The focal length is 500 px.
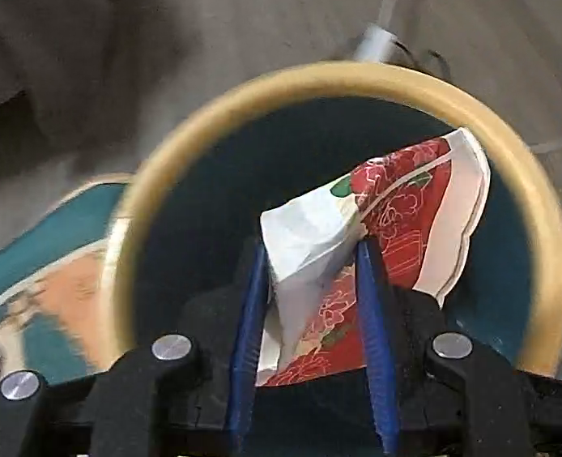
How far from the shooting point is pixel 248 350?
82 mm

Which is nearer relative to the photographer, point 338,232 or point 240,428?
point 240,428

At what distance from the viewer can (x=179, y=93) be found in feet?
2.35

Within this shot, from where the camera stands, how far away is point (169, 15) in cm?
80.6

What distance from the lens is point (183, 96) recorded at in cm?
71.3

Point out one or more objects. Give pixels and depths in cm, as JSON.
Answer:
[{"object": "patterned rug", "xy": [33, 293], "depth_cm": 34.6}]

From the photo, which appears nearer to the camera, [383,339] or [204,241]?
[383,339]

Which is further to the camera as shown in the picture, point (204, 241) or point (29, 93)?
point (29, 93)

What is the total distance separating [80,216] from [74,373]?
119 millimetres

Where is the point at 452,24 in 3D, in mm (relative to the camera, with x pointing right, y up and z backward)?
(226, 263, -588)

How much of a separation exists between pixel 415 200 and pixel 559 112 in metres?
0.47

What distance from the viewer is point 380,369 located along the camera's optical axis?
3.11 inches

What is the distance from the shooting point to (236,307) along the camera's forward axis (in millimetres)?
90

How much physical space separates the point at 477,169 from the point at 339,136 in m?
0.19

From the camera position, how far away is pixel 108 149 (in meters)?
0.73

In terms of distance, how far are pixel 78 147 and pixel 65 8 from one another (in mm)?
227

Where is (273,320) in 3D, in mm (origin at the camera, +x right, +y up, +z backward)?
(-2, -21, -112)

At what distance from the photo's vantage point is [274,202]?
1.193ft
